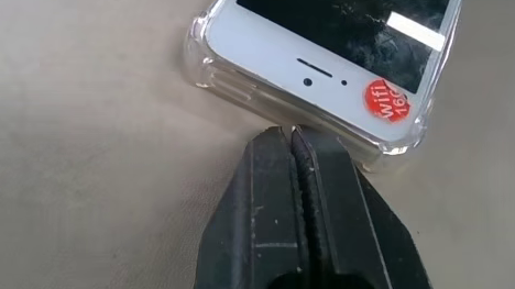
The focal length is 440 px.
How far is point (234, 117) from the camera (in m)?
0.109
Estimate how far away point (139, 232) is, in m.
0.091
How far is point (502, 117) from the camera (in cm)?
12.3
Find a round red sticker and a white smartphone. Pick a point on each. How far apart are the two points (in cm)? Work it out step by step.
Round red sticker: pixel (386, 102), depth ≈ 10.7 cm
White smartphone: pixel (340, 11), depth ≈ 11.6 cm
Offset in the image plane ≈ 2.7 cm
Depth offset = 11.6 - 10.7 = 0.9 cm
Straight-line distance = sqrt(offset in the image plane^2 + depth offset^2) = sqrt(2.7^2 + 0.9^2) = 2.8 cm
